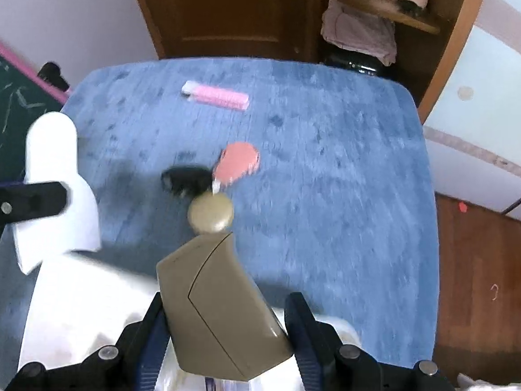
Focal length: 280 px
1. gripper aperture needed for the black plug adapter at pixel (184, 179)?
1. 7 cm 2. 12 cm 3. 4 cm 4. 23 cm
3
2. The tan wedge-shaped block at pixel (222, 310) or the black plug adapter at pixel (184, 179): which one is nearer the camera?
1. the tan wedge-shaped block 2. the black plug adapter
1
